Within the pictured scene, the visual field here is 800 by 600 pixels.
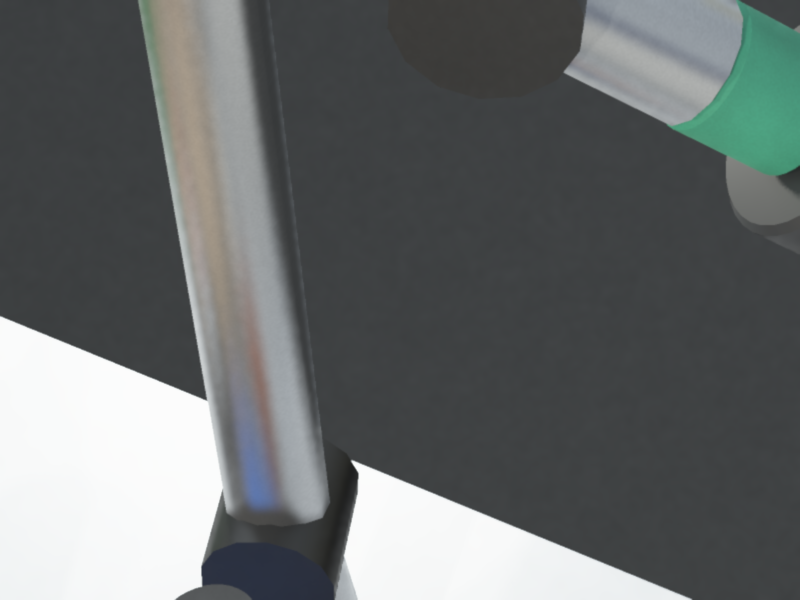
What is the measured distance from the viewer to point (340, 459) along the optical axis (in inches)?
34.10

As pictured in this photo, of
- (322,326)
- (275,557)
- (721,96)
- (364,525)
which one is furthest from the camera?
(322,326)

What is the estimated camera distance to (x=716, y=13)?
2.014ft

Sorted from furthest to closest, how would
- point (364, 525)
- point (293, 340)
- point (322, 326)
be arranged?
point (322, 326) → point (364, 525) → point (293, 340)

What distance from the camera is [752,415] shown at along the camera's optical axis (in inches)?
79.59

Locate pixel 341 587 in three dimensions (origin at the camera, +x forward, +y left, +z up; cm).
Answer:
(87.5, 2.3, -11.4)

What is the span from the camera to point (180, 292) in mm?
2290

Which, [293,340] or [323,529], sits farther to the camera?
[323,529]

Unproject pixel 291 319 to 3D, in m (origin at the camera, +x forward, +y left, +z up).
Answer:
(0.766, 0.038, -0.007)

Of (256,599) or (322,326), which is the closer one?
(256,599)

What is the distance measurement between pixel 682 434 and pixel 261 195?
4.414 feet

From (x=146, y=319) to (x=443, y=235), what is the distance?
318 millimetres

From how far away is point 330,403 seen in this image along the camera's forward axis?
213.2cm

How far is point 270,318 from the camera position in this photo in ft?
2.48

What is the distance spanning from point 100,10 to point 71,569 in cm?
172.5

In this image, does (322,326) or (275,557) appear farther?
(322,326)

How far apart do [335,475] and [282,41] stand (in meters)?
1.76

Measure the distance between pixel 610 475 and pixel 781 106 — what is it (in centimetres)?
139.6

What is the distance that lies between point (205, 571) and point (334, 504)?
56mm

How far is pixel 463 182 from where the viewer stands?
233.5 centimetres

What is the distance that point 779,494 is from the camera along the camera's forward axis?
1.95 meters

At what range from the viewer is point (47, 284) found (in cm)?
233.8

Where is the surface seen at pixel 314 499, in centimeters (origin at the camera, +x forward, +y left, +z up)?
(83.3, 3.2, -7.5)
